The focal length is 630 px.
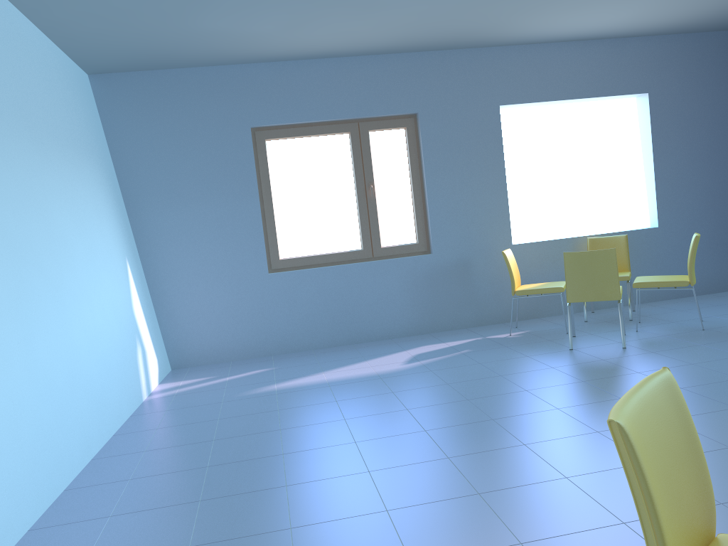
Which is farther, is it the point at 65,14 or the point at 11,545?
the point at 65,14

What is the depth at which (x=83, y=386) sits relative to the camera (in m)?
3.26

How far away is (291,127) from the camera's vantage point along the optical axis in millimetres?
5485

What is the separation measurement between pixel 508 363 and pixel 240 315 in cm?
236

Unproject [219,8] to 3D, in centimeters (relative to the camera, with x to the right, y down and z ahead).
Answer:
(-92, -167, 399)

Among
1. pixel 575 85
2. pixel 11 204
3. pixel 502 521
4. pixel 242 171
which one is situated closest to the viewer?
pixel 502 521

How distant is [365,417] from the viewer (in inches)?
136

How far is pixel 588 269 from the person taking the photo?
439 centimetres

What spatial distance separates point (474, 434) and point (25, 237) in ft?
7.40

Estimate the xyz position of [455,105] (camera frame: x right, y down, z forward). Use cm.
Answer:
(82, -150, 563)

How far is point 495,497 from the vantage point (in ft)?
7.61

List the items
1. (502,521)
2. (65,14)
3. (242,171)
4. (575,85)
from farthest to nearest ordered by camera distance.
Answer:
(575,85)
(242,171)
(65,14)
(502,521)

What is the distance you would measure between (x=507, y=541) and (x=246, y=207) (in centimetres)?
395

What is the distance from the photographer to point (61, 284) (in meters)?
3.14

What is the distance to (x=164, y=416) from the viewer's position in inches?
154

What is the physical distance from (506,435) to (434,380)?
3.76 feet

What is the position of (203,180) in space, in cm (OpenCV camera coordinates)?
(-135, -78, 532)

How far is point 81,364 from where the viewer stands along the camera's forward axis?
3272 mm

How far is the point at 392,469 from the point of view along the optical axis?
268 cm

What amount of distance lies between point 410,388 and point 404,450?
106cm

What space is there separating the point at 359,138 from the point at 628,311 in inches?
114

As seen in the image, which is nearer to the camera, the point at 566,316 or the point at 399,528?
the point at 399,528

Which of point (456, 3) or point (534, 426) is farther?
point (456, 3)
